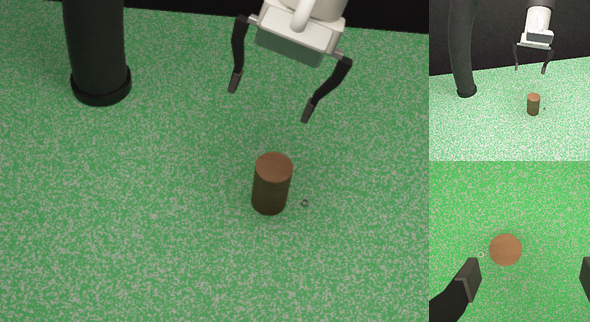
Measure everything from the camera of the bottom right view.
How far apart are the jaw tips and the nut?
18.3 centimeters

